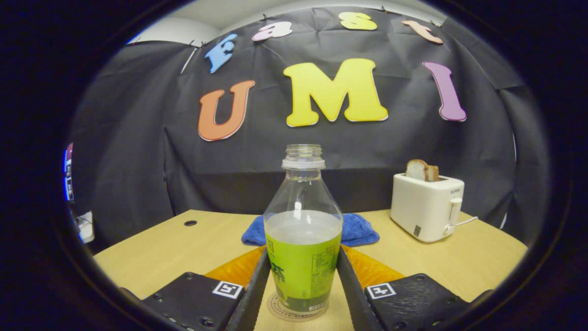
Prompt: Is pixel 332,85 out past 0.4 metres from the camera? (Y/N)
Response: Y

Prompt: From where the camera stands, is the white toaster seen at 427,205 or pixel 250,178 closer?
Response: The white toaster seen at 427,205

Prompt: How much distance separates the camera from pixel 231,104, in m?
Response: Around 0.660 metres

Prompt: distance from camera to pixel 356,98, in m?
Response: Around 0.488 metres

Prompt: How far back from the lens is pixel 415,102, in m?
Response: Around 0.403 metres

Prompt: Pixel 229,202: less than 0.4 metres from camera? (Y/N)
Response: N

Prompt: Please tell me the depth of pixel 307,267 as seen from the camera. Use m.
Response: Around 0.094 metres

Prompt: Could you tell me how far apart pixel 356,98 and the white toaster seen at 427,205 really are, in m?
Response: Around 0.435 metres

